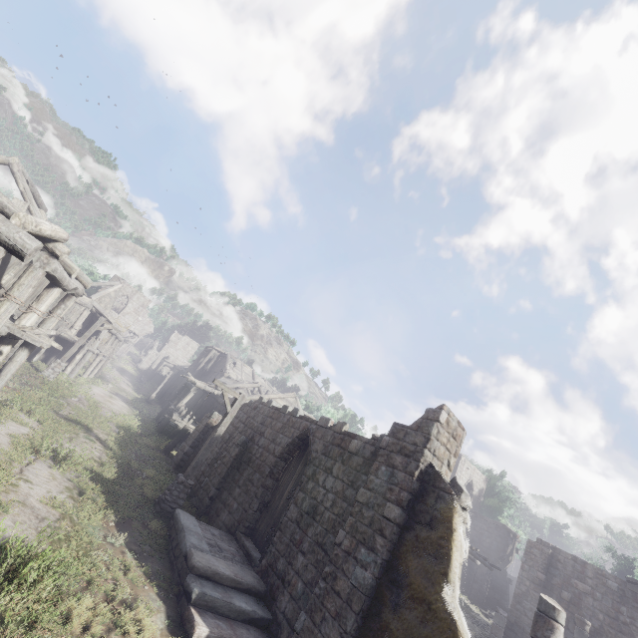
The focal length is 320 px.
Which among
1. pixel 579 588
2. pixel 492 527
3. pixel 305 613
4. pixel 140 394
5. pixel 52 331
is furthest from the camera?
pixel 140 394

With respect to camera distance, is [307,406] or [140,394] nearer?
[307,406]

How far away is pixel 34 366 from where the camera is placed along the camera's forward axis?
20.8m

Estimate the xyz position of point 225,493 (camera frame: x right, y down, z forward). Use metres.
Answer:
(-3.81, 7.14, 13.02)

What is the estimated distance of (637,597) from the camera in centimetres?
1661

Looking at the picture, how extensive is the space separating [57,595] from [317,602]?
499cm

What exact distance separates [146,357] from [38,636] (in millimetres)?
71940

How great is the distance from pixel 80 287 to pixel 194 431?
1036 centimetres

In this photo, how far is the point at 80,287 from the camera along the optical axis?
41.6 feet

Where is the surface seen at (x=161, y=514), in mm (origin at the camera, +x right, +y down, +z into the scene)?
(-5360, 6688, 10891)

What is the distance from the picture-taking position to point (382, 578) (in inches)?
265

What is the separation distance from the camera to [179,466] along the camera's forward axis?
17.6m

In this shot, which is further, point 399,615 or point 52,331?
point 52,331

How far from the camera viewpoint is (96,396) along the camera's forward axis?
76.2 feet

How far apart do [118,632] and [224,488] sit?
7.82 meters

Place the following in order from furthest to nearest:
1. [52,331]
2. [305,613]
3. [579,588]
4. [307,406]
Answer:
[307,406], [579,588], [52,331], [305,613]

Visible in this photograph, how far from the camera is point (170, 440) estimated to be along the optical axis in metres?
20.8

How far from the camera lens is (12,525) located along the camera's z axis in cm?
611

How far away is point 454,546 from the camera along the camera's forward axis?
248 inches

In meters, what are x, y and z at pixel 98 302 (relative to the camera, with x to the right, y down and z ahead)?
(-20.38, -1.52, 29.44)

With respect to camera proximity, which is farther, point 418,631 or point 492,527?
point 492,527

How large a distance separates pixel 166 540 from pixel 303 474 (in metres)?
4.42

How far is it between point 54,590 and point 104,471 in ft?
20.1
